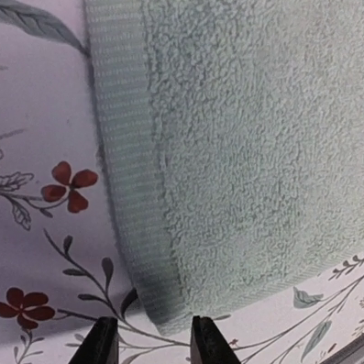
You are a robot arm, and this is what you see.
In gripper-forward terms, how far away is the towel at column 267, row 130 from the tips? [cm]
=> approx. 3.0 centimetres
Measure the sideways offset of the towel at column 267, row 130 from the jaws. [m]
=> 0.036 metres right
